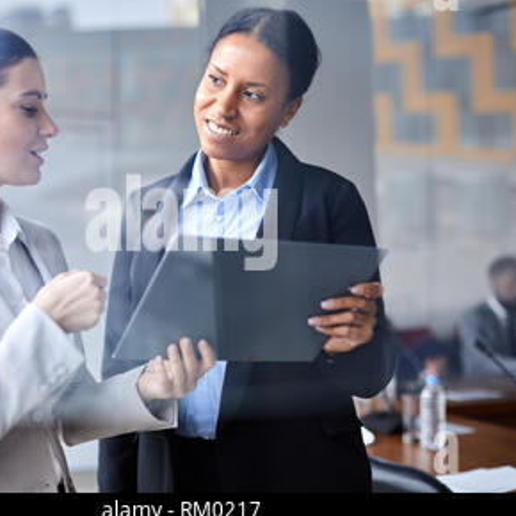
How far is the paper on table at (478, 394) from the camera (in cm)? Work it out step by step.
Opposite edges: (446, 396), (501, 394)
True size ≈ 21.9 cm
Size in pixels = √((501 − 446)² + (396 − 394)²) = 55 px
Focal length ≈ 690 px
Distance = focal length × true size / size in pixels = 690 × 21.9 / 55 = 274.7 cm
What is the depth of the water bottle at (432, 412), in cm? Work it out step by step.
Opposite edges: (432, 374), (432, 450)
True size ≈ 23.1 cm
Size in pixels = 450 − 374 = 76 px
Distance = focal length × true size / size in pixels = 690 × 23.1 / 76 = 209.7 cm
